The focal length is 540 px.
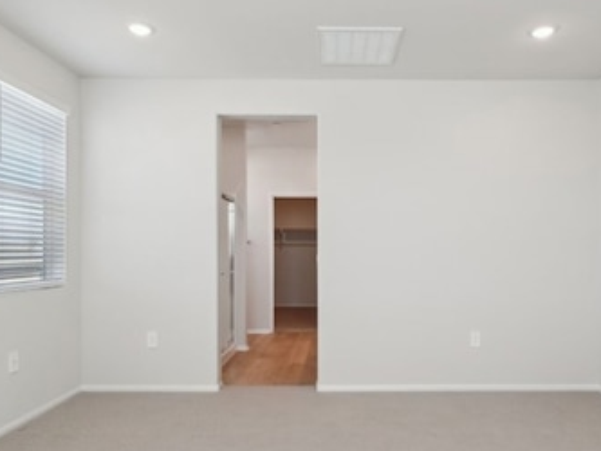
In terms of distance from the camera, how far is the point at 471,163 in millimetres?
4185

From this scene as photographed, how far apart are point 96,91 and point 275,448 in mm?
3036

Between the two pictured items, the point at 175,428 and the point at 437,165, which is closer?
the point at 175,428

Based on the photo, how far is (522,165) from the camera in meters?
4.15

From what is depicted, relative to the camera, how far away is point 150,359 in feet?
14.1

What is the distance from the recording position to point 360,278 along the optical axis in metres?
4.22

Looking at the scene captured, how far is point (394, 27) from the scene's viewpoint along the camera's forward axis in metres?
3.21

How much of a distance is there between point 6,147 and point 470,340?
3483 millimetres

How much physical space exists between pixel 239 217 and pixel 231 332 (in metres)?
1.30

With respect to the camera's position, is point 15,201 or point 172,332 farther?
point 172,332

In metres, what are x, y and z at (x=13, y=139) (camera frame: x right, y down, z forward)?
(-1.76, -0.53, 3.53)

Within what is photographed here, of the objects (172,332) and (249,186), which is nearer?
(172,332)

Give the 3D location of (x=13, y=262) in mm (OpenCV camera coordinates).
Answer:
(-1776, 236, 3541)

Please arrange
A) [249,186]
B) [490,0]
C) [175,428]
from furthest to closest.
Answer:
[249,186]
[175,428]
[490,0]

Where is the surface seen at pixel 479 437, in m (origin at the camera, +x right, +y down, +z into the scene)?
(1.06, 1.25, 3.06)

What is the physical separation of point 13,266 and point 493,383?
138 inches

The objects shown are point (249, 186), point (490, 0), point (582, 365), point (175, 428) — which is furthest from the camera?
point (249, 186)

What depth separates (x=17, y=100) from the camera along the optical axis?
3579mm

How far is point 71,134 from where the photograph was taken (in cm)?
421

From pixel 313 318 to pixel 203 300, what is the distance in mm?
4623

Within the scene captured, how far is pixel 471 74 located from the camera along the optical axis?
405 cm

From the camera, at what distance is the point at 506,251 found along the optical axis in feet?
13.6

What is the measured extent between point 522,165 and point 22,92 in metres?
3.59
